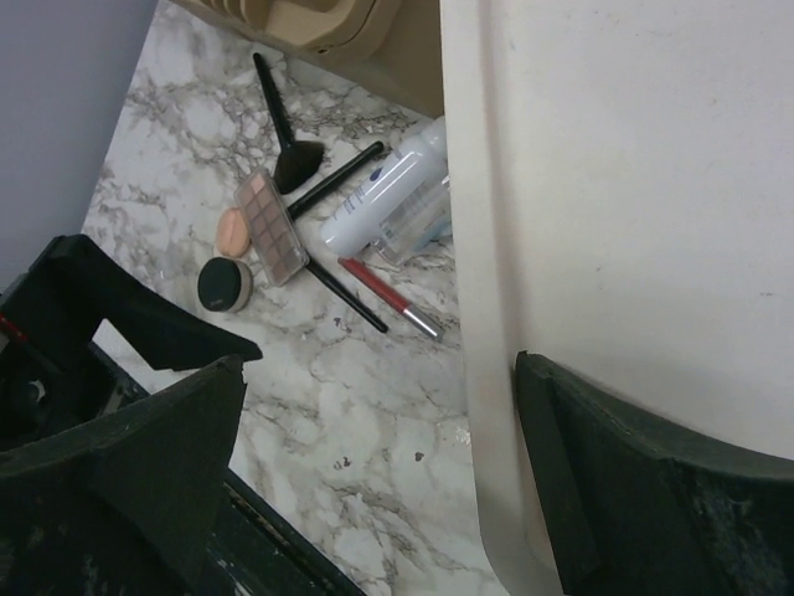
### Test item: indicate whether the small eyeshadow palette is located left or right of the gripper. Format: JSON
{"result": "left"}

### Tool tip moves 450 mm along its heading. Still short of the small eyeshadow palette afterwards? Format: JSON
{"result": false}

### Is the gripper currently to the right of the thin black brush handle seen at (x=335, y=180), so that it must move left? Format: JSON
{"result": true}

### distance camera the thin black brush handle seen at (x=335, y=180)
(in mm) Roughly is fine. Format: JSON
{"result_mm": 495}

